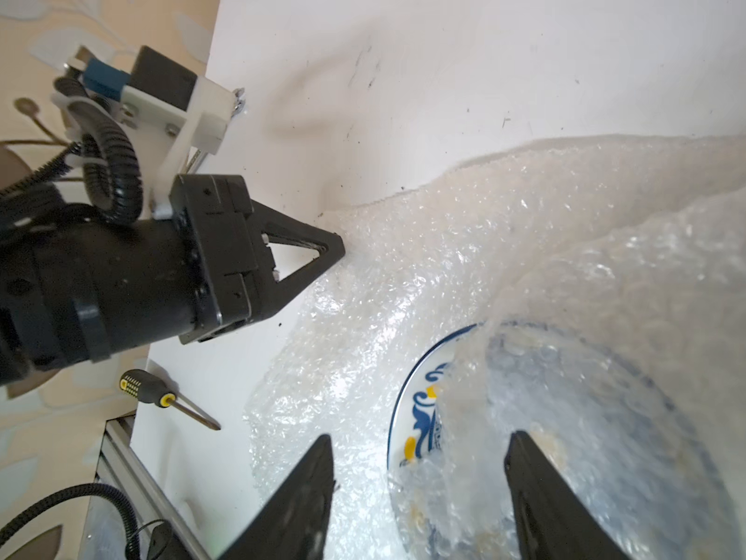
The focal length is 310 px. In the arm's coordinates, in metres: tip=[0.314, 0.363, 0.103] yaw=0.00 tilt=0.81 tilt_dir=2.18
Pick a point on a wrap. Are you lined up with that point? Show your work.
Wrap: pixel (446, 243)
Going straight down, the gripper lands at: (501, 400)
Error right in the image ≈ -0.031 m
Error up in the image ≈ 0.087 m
Image right, in the arm's axes = (cos(yaw), sin(yaw)) = (cos(0.00), sin(0.00)) = (1.000, 0.000)
Image up, in the arm's axes = (-sin(yaw), cos(yaw)) = (0.000, 1.000)
Move = error right × image right + error up × image up = -0.031 × (1.000, 0.000) + 0.087 × (0.000, 1.000) = (-0.031, 0.087) m
New position = tip + move = (0.314, 0.363) + (-0.031, 0.087) = (0.283, 0.450) m
Distance to move = √((-0.031)² + 0.087²) = 0.092 m
Lined up (within 0.02 m)? 0.092 ≥ 0.02, so no
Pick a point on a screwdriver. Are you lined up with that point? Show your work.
Screwdriver: pixel (149, 388)
Going straight down, the gripper lands at: (501, 400)
Error right in the image ≈ -0.414 m
Error up in the image ≈ -0.028 m, ignoring height (the point only appears above the landing spot because of the viewpoint)
Image right, in the arm's axes = (cos(yaw), sin(yaw)) = (cos(0.00), sin(0.00)) = (1.000, 0.000)
Image up, in the arm's axes = (-sin(yaw), cos(yaw)) = (0.000, 1.000)
Move = error right × image right + error up × image up = -0.414 × (1.000, 0.000) + (-0.028) × (0.000, 1.000) = (-0.414, -0.028) m
New position = tip + move = (0.314, 0.363) + (-0.414, -0.028) = (-0.100, 0.335) m
Distance to move = √((-0.414)² + (-0.028)²) = 0.415 m
Lined up (within 0.02 m)? 0.415 ≥ 0.02, so no
